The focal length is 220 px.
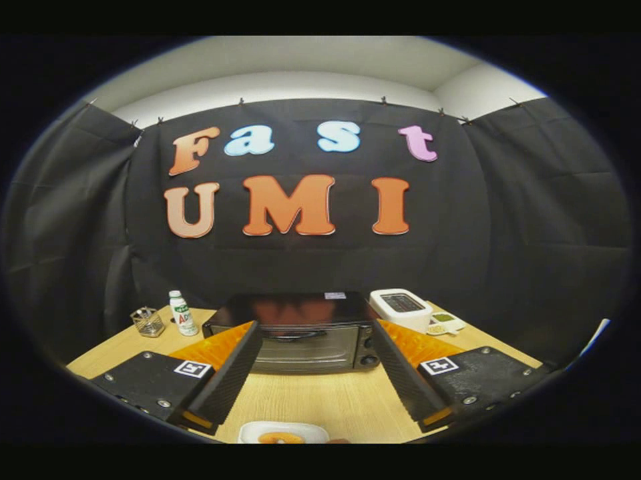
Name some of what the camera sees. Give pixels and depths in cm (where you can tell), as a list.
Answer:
- black toaster oven (297, 333): 34.7 cm
- white appliance (400, 307): 48.9 cm
- wire basket (148, 322)
- white plate (312, 432)
- small tray (443, 323): 59.5 cm
- small white bottle (183, 313): 52.2 cm

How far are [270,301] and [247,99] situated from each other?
114.3 centimetres

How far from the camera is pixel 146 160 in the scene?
0.799m

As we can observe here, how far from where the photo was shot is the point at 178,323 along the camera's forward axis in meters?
0.512

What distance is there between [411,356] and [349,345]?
1.094 ft

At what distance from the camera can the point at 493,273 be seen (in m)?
0.847

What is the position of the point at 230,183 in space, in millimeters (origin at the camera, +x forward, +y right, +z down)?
(854, -383, -282)

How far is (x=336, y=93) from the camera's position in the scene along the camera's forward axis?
35.18 inches

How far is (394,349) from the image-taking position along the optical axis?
10.1 cm

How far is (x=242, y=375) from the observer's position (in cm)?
9.2

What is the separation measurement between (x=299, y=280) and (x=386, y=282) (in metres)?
0.366

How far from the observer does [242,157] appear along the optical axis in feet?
2.789

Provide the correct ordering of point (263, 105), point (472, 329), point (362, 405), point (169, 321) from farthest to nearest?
point (263, 105), point (169, 321), point (472, 329), point (362, 405)

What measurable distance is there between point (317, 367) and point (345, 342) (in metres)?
0.109

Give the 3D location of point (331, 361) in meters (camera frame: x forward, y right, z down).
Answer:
(0.388, 0.024, 0.289)

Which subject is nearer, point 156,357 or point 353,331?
point 156,357

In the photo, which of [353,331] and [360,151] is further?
[360,151]

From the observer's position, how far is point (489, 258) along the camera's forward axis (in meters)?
0.874
